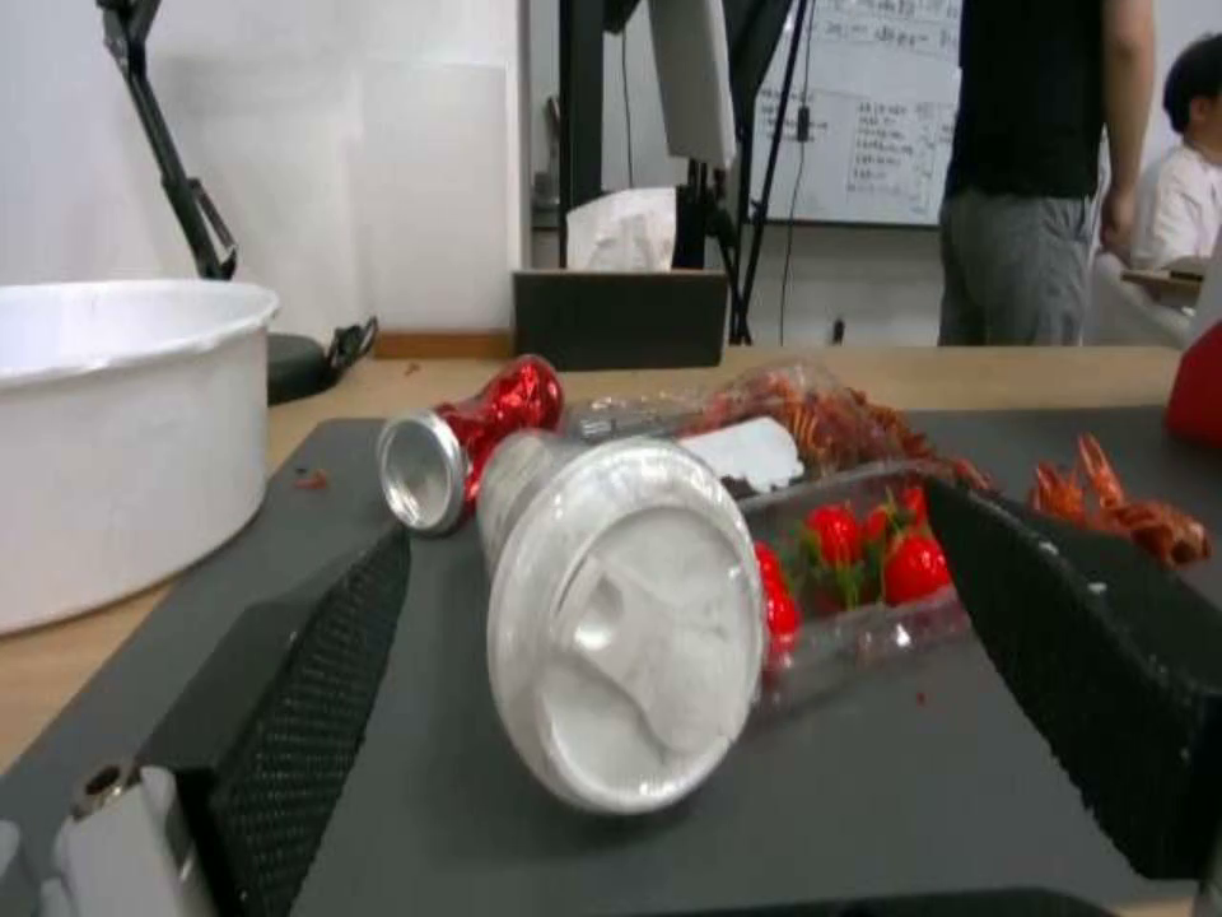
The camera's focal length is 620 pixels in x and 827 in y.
Width across the lid, please. (in millimetres) Spell it out. eighty-nine millimetres
How far into the scene is the lid, counting from the camera? (in millimetres) Spell it out. one hundred eighty-two millimetres
